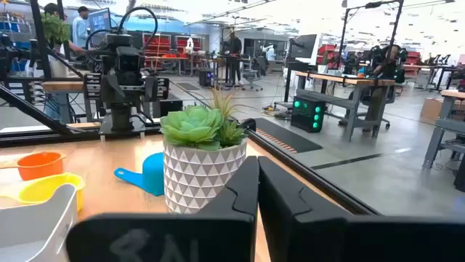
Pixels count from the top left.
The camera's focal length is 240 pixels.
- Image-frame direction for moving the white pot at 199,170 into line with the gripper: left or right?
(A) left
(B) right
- B
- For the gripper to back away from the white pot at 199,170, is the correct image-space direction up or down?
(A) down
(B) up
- B
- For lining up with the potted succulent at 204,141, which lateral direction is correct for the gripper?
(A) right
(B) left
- B
